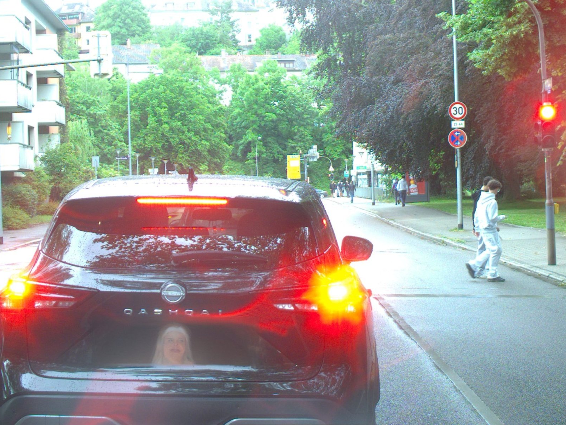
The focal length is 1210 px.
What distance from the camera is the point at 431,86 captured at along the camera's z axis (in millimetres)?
50373

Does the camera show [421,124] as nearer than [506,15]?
No

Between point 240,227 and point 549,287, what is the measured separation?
15.2m

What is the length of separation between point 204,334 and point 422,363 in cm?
609

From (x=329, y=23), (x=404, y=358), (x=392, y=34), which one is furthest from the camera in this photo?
(x=329, y=23)

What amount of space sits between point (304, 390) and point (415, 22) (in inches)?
2108

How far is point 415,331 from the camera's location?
1327 cm

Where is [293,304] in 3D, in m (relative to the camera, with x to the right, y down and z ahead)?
(0.04, 0.39, 5.16)

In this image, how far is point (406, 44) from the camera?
5743 centimetres

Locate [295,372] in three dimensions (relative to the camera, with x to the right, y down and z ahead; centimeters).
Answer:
(5, 67, 516)

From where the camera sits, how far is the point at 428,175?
6907cm

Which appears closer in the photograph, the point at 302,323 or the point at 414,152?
the point at 302,323

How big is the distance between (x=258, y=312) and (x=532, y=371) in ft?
19.1

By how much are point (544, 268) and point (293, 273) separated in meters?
18.4

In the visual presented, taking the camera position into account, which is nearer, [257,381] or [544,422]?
[257,381]

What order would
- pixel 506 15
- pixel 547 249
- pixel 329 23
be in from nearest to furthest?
pixel 547 249, pixel 506 15, pixel 329 23

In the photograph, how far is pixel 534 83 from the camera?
42558 mm

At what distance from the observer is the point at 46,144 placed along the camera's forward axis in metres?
64.4

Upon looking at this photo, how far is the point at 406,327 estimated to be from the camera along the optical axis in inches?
543

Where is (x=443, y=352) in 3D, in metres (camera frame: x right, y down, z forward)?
(1.54, 1.33, 11.68)

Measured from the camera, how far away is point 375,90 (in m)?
59.4

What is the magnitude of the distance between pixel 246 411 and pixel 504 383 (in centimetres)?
525

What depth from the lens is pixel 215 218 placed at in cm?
524
